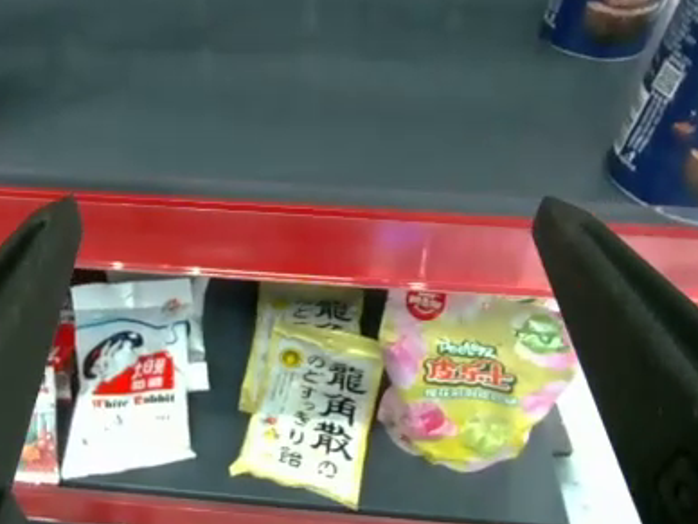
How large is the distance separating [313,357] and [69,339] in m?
0.29

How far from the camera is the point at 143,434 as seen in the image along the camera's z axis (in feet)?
2.02

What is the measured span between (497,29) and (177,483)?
0.52 m

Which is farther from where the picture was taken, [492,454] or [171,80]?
[492,454]

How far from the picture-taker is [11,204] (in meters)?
0.27

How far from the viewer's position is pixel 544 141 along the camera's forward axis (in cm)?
33.4

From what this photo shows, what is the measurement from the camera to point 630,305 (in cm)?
10.1

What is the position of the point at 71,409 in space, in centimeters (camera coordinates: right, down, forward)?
(-30.6, 16.5, 62.6)

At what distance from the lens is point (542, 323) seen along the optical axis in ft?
1.81

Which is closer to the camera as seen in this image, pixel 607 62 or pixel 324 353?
pixel 607 62

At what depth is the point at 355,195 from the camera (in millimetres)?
289

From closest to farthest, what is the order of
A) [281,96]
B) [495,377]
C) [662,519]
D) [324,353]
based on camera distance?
[662,519] < [281,96] < [495,377] < [324,353]

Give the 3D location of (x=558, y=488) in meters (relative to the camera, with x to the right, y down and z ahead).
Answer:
(0.211, 0.232, 0.655)

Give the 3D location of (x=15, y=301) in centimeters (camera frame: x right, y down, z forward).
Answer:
(-5.3, 0.6, 8.8)

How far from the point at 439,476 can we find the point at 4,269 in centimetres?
61.4

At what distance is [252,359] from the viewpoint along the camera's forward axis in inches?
27.27

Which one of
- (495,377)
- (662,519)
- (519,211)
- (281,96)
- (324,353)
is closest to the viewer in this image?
(662,519)

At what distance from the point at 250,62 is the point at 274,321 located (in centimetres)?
39.7

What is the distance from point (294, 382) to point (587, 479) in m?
0.79

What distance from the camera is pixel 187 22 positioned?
415mm

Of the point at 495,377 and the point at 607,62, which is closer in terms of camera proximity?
the point at 607,62

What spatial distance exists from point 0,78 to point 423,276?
290mm

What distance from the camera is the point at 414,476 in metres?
0.64
